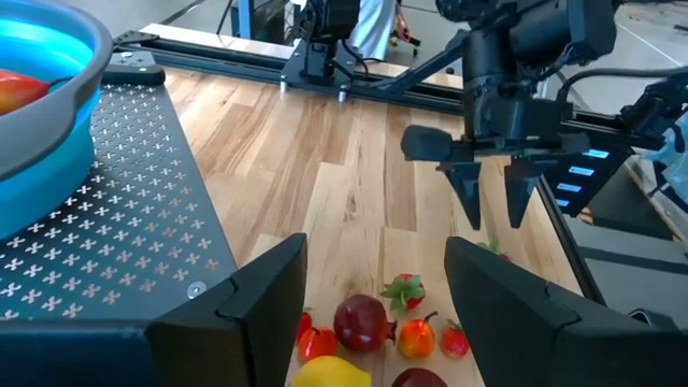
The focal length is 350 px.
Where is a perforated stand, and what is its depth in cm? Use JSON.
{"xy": [125, 253], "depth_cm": 19.3}
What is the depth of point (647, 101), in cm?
63.5
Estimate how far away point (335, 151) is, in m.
0.533
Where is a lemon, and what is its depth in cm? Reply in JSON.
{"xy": [328, 371], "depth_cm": 26.0}
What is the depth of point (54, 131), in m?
0.136
